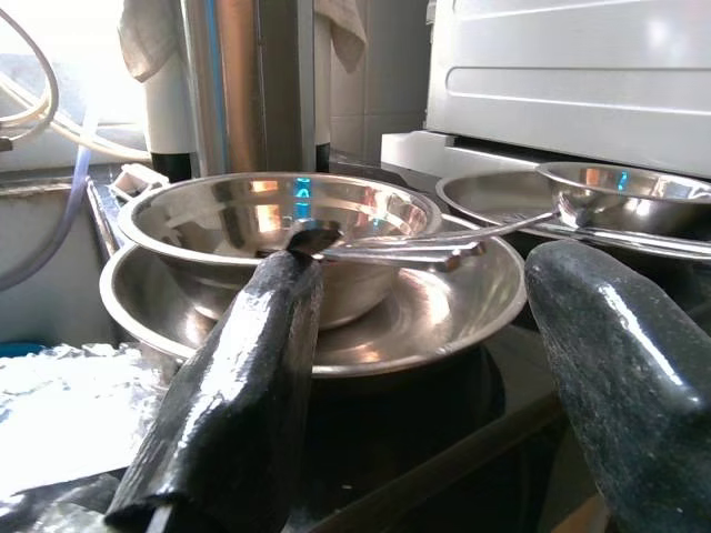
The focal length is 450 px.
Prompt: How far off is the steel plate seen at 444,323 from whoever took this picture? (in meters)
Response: 0.201 m

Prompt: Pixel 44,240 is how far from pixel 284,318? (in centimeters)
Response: 51.6 cm

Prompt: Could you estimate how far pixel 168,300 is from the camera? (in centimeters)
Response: 19.0 cm

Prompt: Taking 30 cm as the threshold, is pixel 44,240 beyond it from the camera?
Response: Yes

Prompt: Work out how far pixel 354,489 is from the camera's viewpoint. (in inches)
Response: 5.0 in

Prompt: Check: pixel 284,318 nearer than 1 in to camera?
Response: No

